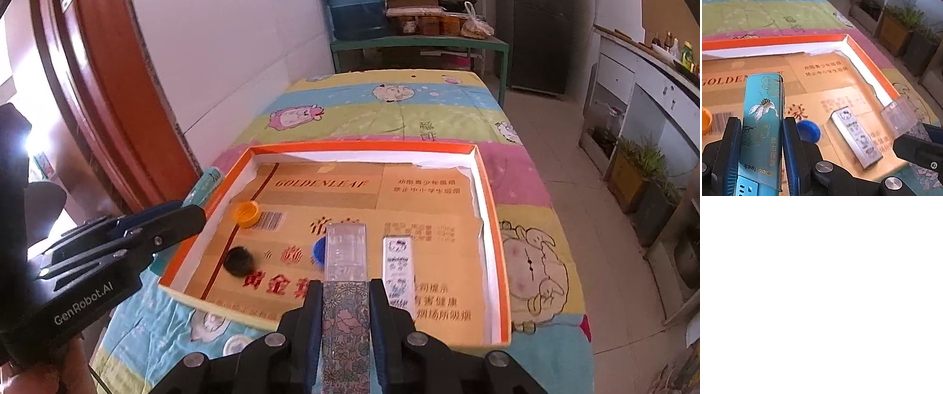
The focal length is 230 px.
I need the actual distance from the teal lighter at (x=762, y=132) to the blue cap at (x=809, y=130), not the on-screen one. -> 5.1 inches
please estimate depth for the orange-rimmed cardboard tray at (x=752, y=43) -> 11.7 inches
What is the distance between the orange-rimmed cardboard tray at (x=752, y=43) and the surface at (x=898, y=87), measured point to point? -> 9.7 inches
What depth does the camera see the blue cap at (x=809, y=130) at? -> 9.6 inches
